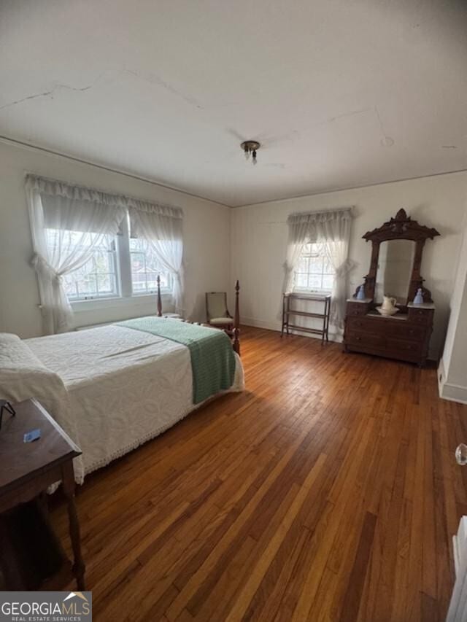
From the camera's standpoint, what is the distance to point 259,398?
2.49 metres

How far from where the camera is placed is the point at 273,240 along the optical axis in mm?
4699

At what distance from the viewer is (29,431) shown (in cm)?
97

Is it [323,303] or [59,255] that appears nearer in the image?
[59,255]

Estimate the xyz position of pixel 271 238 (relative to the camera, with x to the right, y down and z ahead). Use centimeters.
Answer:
(71, -138, 473)

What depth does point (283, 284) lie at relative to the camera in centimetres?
468

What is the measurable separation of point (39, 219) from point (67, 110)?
1215 millimetres

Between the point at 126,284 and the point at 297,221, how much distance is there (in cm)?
296

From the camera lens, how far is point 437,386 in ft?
8.98

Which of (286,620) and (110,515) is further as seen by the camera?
(110,515)

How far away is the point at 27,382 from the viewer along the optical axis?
1.24 metres

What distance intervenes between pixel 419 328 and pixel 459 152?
1.92 meters

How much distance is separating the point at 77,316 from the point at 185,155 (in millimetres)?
2290

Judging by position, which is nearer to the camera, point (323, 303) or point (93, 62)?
point (93, 62)

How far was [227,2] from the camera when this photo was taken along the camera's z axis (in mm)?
1099

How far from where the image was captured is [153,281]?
397 cm

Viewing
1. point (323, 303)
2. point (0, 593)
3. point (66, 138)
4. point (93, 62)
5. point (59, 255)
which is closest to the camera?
point (0, 593)

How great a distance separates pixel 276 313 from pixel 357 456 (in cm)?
331

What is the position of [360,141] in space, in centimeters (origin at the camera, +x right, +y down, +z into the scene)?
(118, -156, 231)

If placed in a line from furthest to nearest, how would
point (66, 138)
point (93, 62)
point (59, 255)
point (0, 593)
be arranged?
point (59, 255), point (66, 138), point (93, 62), point (0, 593)

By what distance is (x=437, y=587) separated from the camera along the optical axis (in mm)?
1036

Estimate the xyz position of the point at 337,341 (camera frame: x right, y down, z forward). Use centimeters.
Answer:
(177, 52, 425)

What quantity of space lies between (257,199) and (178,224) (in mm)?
1525
